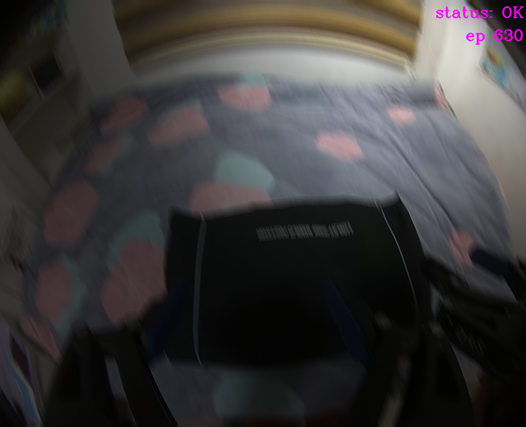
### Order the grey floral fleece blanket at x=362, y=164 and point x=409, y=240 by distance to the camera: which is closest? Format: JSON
{"estimate": "point x=409, y=240"}

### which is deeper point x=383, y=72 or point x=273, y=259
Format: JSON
{"estimate": "point x=383, y=72"}

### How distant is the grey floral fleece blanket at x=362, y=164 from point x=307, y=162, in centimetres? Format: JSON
{"estimate_cm": 17.8}

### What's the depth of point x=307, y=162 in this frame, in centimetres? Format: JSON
{"estimate_cm": 54.7}

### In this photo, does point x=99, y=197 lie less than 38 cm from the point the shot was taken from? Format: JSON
{"estimate": false}

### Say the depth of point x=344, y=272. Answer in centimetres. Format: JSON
{"estimate_cm": 31.6}

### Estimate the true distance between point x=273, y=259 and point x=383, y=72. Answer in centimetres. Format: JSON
{"estimate_cm": 108.2}

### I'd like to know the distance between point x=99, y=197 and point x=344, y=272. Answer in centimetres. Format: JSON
{"estimate_cm": 72.1}

